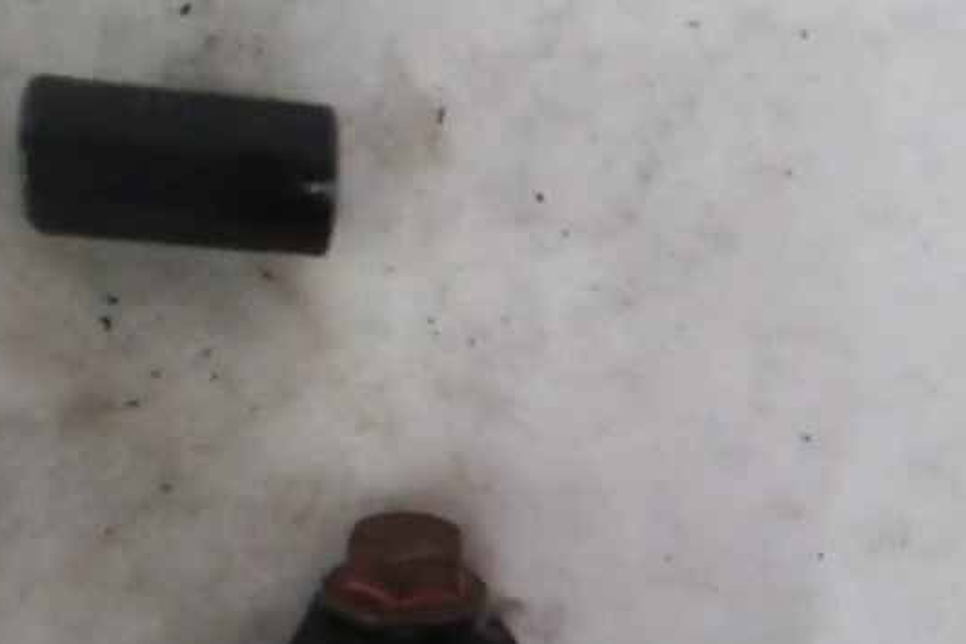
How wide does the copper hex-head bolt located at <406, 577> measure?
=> ~0.7 in
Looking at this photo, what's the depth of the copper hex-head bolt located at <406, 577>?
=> ~4.2 in
